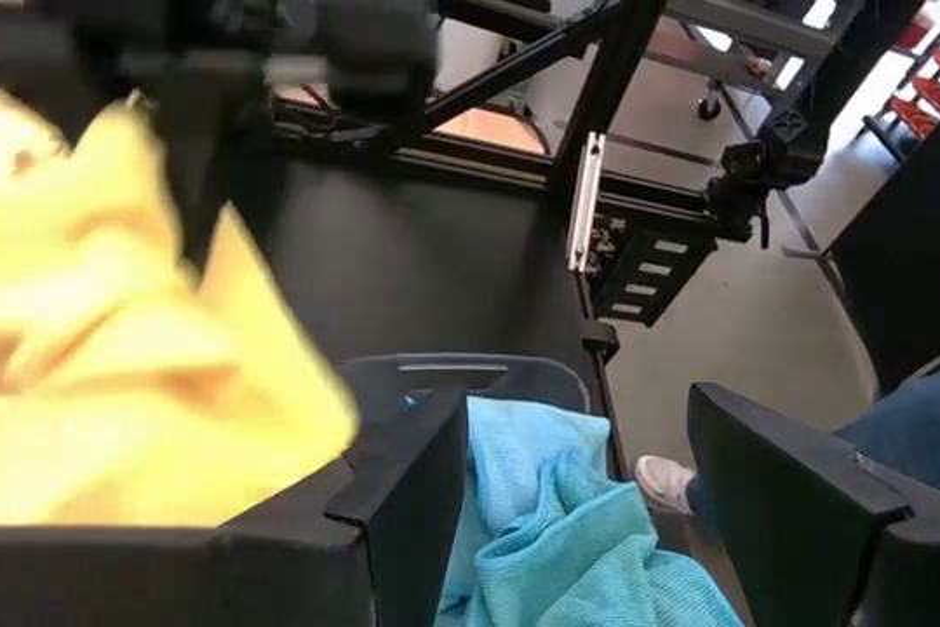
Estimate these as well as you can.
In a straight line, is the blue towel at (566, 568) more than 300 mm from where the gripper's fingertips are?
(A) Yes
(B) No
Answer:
(B) No
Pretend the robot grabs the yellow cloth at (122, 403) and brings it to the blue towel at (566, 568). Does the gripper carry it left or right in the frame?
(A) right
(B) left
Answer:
(A) right
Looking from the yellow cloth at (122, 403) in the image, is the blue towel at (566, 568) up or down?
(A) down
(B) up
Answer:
(A) down
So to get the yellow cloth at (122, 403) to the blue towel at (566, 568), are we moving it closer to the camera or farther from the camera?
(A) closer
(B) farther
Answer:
(B) farther
